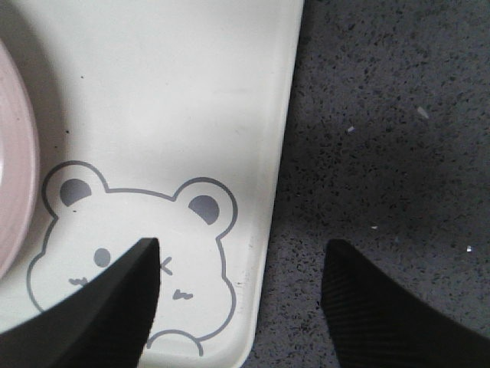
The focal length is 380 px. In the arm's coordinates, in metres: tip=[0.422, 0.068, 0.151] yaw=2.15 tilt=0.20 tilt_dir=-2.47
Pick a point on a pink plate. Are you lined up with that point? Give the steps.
Pink plate: at (19, 165)
Where the gripper would land: (246, 206)
Error right in the image ≈ -0.117 m
Error up in the image ≈ 0.018 m
Image right, in the arm's axes = (cos(yaw), sin(yaw)) = (cos(2.15), sin(2.15)) = (-0.547, 0.837)
Image up, in the arm's axes = (-sin(yaw), cos(yaw)) = (-0.837, -0.547)
Move = error right × image right + error up × image up = -0.117 × (-0.547, 0.837) + 0.018 × (-0.837, -0.547) = (0.049, -0.108) m
Goal = tip + move = (0.422, 0.068) + (0.049, -0.108) = (0.471, -0.040) m
Length of the move = √(0.049² + (-0.108)²) = 0.119 m
Lined up (within 0.02 m)? 0.119 ≥ 0.02, so no
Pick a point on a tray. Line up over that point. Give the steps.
Tray: at (161, 97)
Where the gripper would land: (246, 206)
Error right in the image ≈ -0.045 m
Error up in the image ≈ 0.054 m
Image right, in the arm's axes = (cos(yaw), sin(yaw)) = (cos(2.15), sin(2.15)) = (-0.547, 0.837)
Image up, in the arm's axes = (-sin(yaw), cos(yaw)) = (-0.837, -0.547)
Move = error right × image right + error up × image up = -0.045 × (-0.547, 0.837) + 0.054 × (-0.837, -0.547) = (-0.021, -0.067) m
Goal = tip + move = (0.422, 0.068) + (-0.021, -0.067) = (0.401, 0.001) m
Length of the move = √((-0.021)² + (-0.067)²) = 0.070 m
Lined up before moving (within 0.02 m)? 0.070 ≥ 0.02, so no
